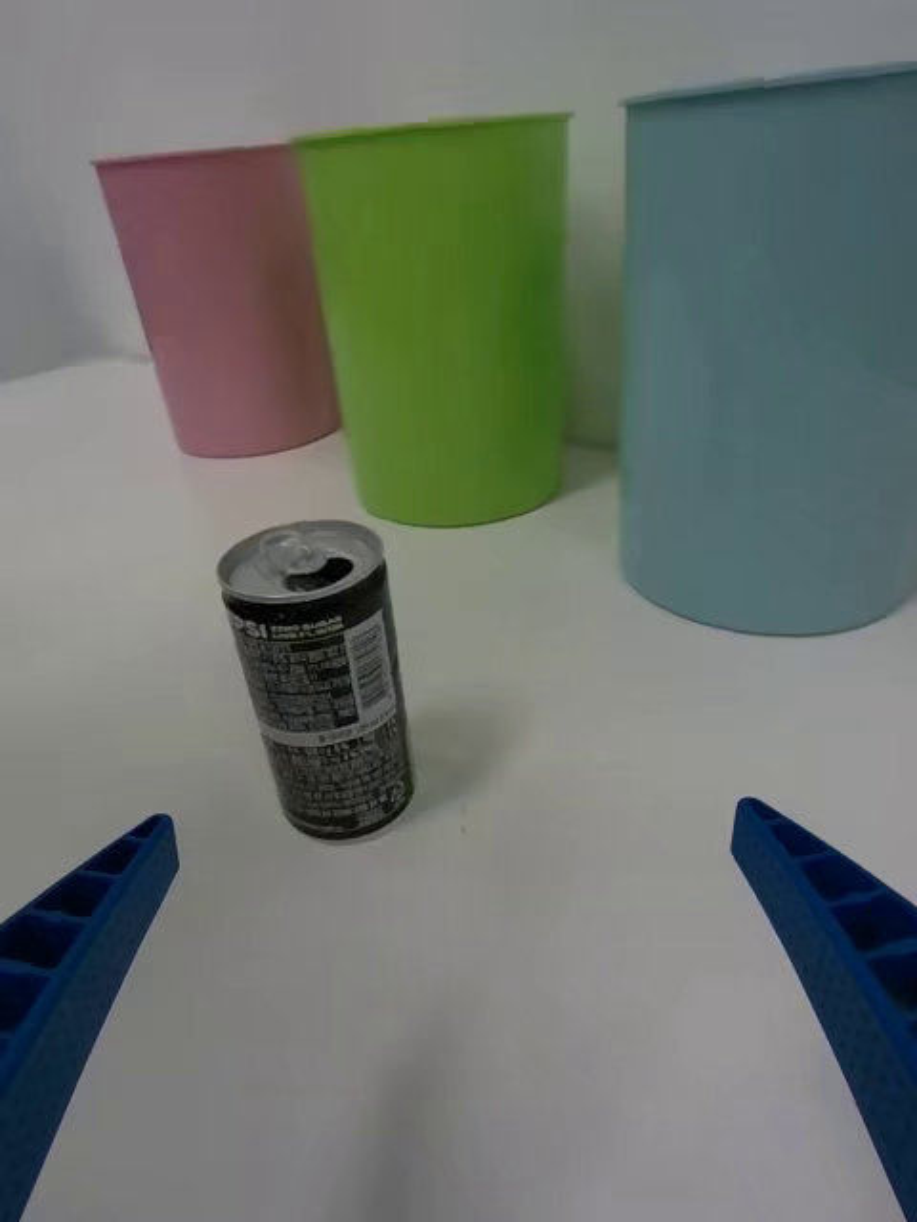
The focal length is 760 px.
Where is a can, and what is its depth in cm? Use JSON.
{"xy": [318, 684], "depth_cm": 23.1}
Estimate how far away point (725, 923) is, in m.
0.231
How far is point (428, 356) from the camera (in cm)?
42.3
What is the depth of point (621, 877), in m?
0.248
